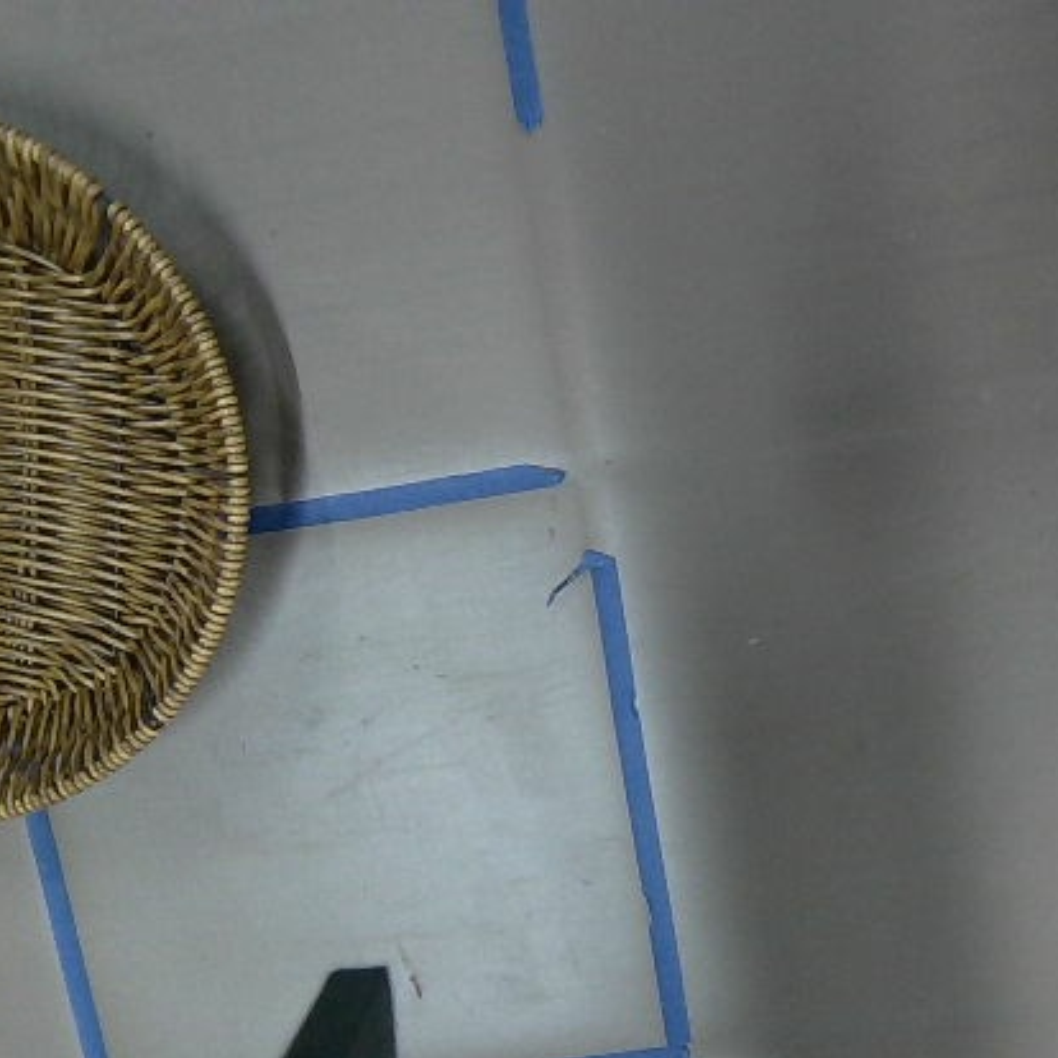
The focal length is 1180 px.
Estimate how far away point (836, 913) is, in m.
0.461
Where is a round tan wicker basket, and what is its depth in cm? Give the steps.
Location: (26, 415)
Endpoints: (28, 139), (28, 811)
Span in the image = 811 - 139 = 672 px
Actual span ≈ 23.0 cm
Depth = focal length × actual span / span in the image = 1180 × 23.0 / 672 = 40.4 cm
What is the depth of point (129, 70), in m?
0.419
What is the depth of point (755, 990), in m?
0.466
